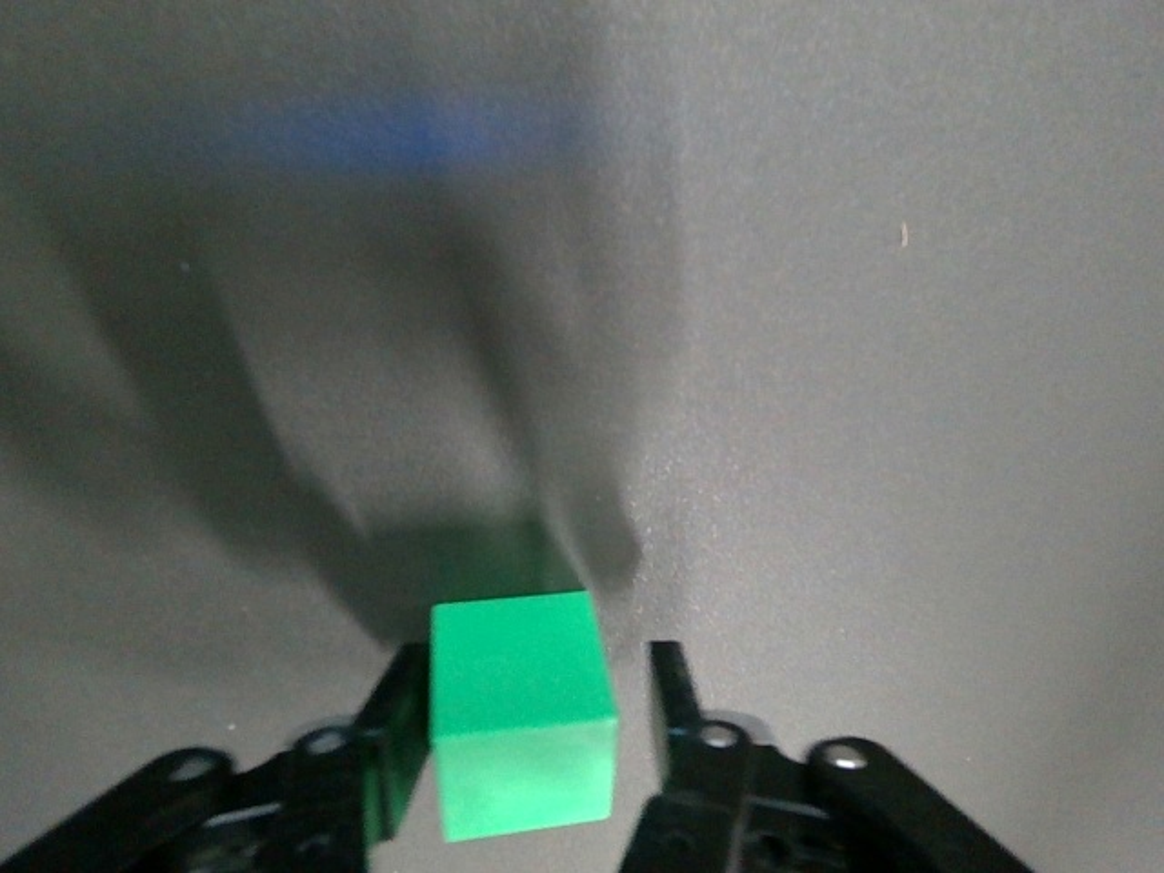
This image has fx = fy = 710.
Q1. I'm curious how wide the green cube is.
A1. around 3 cm

Q2. Please tell me the depth of the green cube as seen from the camera.
A2. around 13 cm

